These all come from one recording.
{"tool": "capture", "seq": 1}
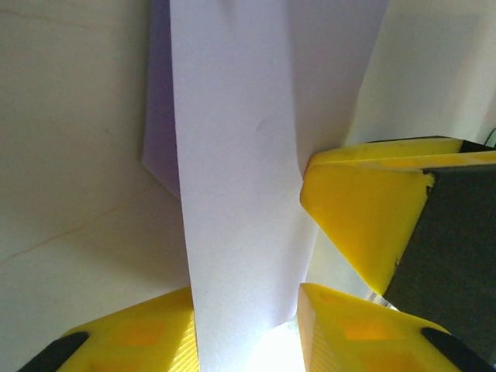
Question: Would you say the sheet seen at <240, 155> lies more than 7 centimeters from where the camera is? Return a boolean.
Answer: true

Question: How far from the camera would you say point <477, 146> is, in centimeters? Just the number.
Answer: 12.5

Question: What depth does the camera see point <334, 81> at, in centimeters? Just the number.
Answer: 12.0

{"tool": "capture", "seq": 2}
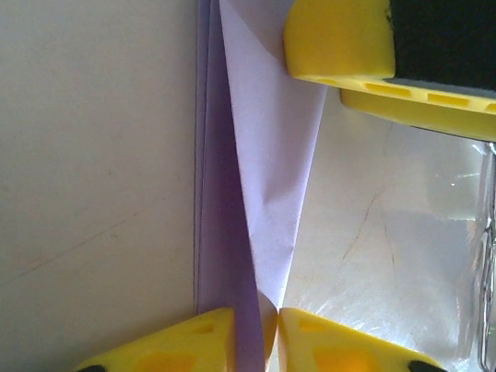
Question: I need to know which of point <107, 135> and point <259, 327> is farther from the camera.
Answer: point <259, 327>

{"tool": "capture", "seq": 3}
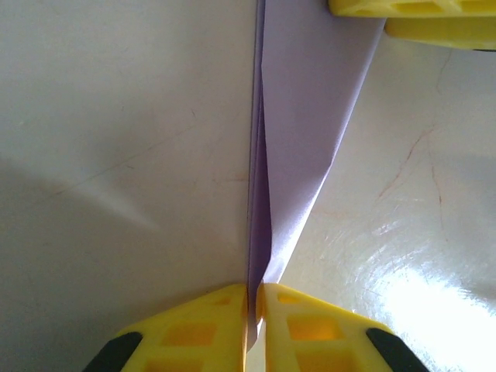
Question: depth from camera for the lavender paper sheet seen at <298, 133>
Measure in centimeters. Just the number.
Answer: 9.6

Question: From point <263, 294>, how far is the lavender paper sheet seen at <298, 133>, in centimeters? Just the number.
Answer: 4.9

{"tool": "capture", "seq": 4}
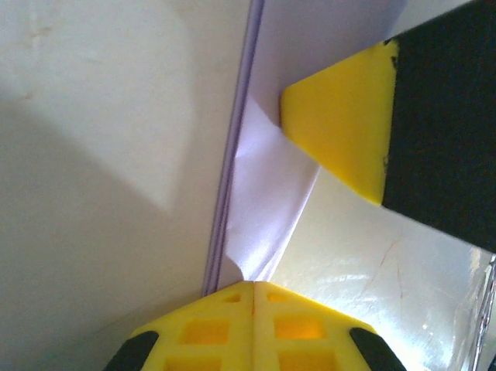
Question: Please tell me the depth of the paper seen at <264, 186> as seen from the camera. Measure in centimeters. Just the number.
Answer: 9.4

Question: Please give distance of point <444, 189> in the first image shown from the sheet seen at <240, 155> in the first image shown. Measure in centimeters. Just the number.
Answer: 5.7

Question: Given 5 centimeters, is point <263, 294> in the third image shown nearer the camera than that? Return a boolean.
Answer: false

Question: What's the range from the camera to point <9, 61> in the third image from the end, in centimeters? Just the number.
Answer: 6.5

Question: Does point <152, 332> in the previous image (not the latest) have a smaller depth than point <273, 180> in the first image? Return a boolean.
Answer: true

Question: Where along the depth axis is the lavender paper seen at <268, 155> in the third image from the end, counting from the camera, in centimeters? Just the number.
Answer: 10.6

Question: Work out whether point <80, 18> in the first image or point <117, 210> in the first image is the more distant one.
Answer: point <117, 210> in the first image

